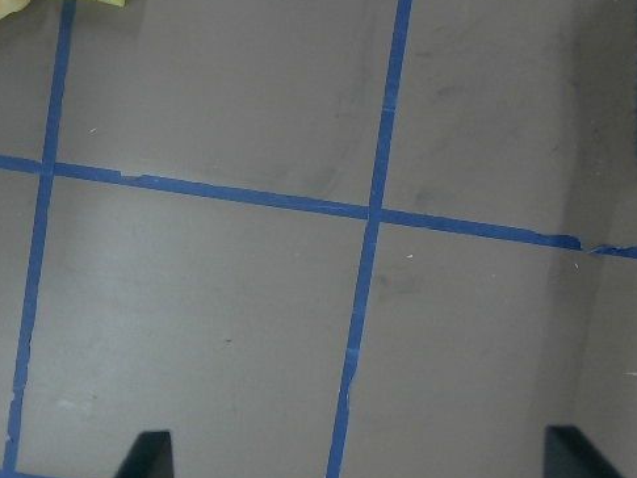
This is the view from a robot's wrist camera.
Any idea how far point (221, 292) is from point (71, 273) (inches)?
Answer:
In the real scene, point (221, 292) and point (71, 273) are separated by 4.5 in, point to point.
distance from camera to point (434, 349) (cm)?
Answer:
The estimated depth of point (434, 349) from the camera is 45.8 cm.
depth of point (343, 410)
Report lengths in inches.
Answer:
Along the camera's viewing axis, point (343, 410) is 18.2 in out.
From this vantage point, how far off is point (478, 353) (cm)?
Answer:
Seen from the camera, point (478, 353) lies at a depth of 45.8 cm.
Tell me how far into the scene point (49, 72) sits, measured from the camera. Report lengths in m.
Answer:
From where the picture was taken, point (49, 72) is about 0.445 m away.
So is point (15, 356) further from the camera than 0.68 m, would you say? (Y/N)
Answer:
N
